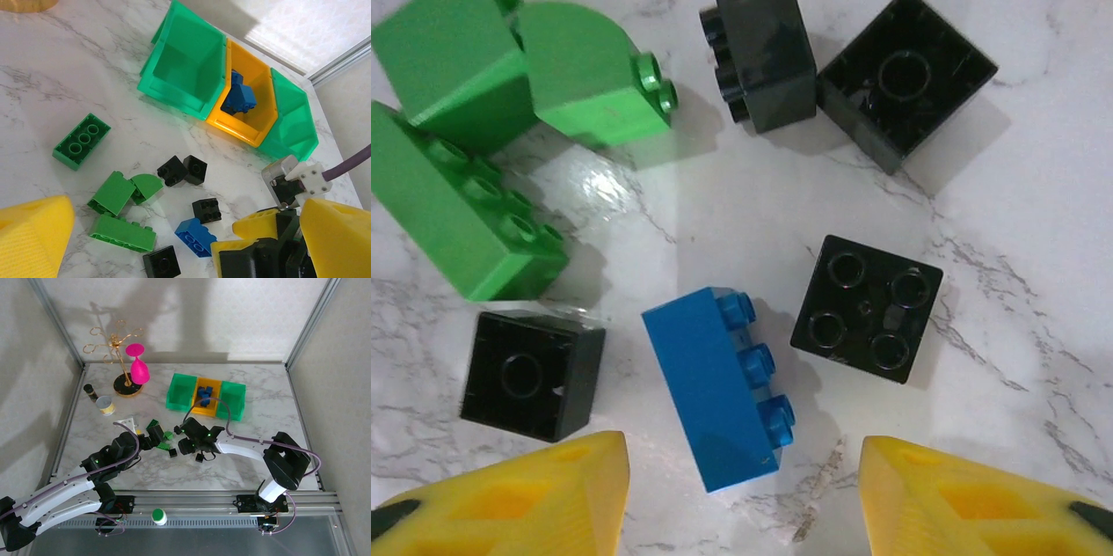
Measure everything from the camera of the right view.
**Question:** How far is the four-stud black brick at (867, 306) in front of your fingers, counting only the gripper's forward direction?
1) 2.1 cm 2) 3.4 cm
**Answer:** 2) 3.4 cm

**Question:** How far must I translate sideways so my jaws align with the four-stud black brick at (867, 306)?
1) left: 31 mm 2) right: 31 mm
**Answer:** 2) right: 31 mm

